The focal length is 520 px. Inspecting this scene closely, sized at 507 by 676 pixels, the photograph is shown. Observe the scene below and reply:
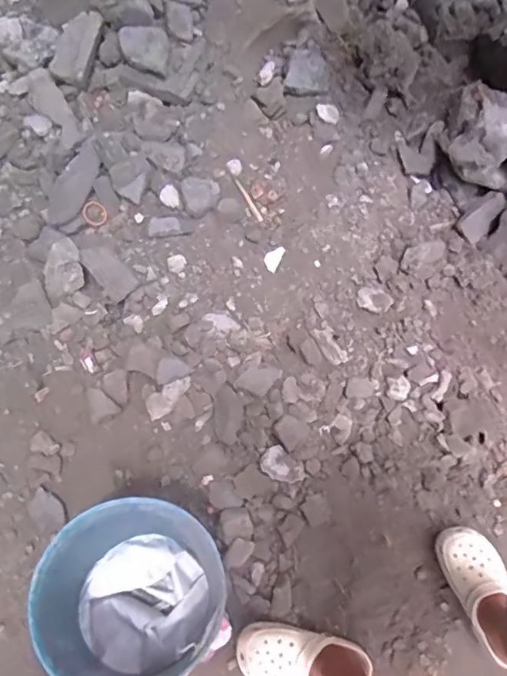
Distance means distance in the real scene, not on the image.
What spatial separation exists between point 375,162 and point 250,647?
134.9 centimetres

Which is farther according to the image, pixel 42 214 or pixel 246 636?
pixel 42 214

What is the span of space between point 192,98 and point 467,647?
63.00 inches

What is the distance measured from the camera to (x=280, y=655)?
107.2cm

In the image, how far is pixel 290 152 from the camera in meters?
1.545

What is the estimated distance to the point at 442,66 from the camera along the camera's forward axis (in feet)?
5.335

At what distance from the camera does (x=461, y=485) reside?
1313 millimetres

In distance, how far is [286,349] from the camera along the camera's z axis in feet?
4.263

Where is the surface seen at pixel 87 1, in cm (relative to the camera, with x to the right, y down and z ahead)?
(-49.4, -99.8, 160.8)

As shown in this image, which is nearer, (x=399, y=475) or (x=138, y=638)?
(x=138, y=638)

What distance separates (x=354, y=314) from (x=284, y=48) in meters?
0.930

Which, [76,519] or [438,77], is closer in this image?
[76,519]

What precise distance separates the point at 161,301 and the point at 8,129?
0.701 metres

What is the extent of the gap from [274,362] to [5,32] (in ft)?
4.139

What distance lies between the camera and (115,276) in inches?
52.08

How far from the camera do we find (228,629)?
1.105m

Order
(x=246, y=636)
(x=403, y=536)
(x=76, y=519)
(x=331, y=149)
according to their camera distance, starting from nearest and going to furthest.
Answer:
(x=76, y=519) → (x=246, y=636) → (x=403, y=536) → (x=331, y=149)

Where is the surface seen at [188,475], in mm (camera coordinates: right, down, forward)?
(-154, 324, 1211)

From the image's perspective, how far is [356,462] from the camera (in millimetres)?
1270

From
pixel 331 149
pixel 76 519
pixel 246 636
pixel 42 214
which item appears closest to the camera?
pixel 76 519

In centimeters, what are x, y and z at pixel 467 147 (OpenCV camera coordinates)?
(56.9, -50.3, 141.5)

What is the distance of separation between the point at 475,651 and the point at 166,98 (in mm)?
1643

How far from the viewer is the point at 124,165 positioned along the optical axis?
1.409m
